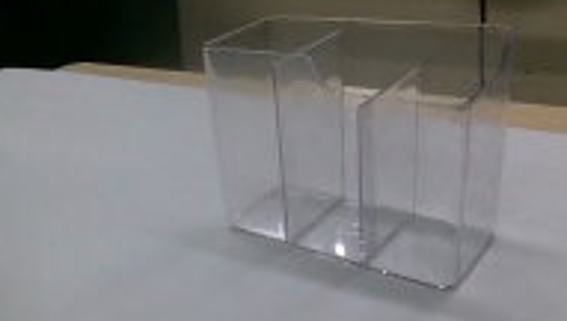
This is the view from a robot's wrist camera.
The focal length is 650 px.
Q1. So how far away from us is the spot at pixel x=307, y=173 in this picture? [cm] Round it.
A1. Approx. 30cm

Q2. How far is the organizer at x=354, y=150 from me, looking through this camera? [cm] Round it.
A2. Approx. 28cm

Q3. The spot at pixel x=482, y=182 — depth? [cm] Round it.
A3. Approx. 28cm

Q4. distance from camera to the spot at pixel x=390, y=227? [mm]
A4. Approx. 290mm

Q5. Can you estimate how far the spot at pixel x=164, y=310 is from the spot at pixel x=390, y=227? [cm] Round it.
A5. Approx. 11cm

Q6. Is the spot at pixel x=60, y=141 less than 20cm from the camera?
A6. No

